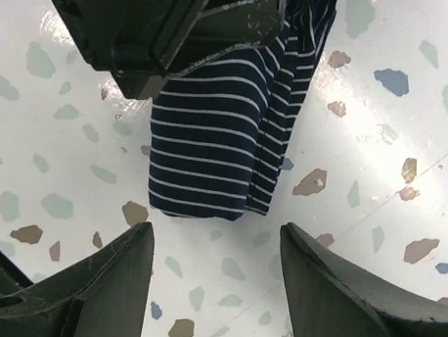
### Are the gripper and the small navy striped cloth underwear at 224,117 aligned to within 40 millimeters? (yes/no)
Yes.

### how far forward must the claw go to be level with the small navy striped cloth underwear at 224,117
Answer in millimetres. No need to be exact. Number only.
51

